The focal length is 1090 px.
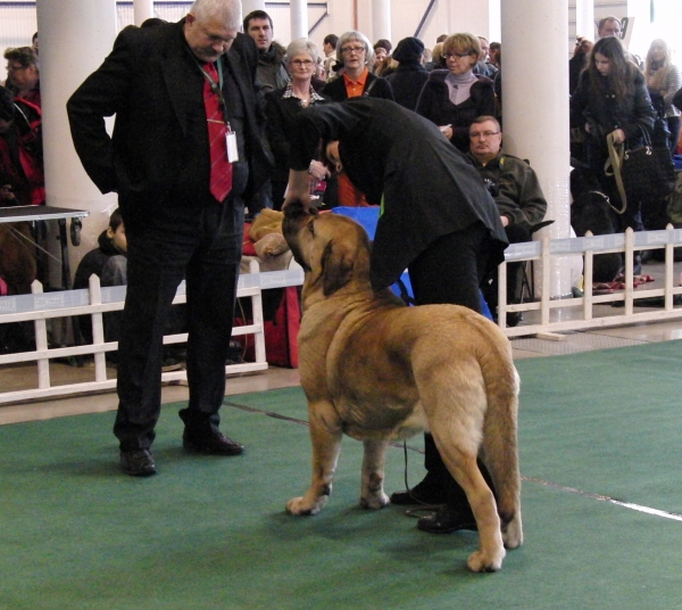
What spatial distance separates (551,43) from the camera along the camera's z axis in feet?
25.1

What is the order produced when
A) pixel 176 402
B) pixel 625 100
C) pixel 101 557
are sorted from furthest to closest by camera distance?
pixel 625 100 → pixel 176 402 → pixel 101 557

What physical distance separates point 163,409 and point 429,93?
3.41 m

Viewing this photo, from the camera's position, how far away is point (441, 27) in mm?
24094

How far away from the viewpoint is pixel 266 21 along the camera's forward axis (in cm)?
772

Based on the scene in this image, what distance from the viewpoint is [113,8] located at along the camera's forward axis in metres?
6.89

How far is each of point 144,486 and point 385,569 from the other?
125 centimetres

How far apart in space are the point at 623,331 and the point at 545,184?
1226 mm

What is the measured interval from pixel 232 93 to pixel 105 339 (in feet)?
8.02

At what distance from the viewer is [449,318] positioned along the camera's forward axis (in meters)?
3.10

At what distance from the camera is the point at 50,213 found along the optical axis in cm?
621

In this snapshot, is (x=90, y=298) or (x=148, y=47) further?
(x=90, y=298)

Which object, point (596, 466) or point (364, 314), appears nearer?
point (364, 314)

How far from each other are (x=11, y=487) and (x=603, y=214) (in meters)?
5.51

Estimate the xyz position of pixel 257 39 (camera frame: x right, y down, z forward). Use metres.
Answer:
(-0.59, -1.89, 7.73)

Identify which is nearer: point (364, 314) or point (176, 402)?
point (364, 314)

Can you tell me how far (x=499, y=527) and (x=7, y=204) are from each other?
522 cm

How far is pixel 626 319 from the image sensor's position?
7375mm

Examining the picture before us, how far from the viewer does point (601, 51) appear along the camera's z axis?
8.27 metres

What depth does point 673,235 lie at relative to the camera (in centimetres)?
765

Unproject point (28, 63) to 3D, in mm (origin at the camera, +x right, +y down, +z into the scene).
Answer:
(-2271, -1758, 7914)

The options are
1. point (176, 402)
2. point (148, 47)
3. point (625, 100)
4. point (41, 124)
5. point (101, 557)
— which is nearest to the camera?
point (101, 557)

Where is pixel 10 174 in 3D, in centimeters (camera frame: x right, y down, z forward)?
(-224, -88, 739)
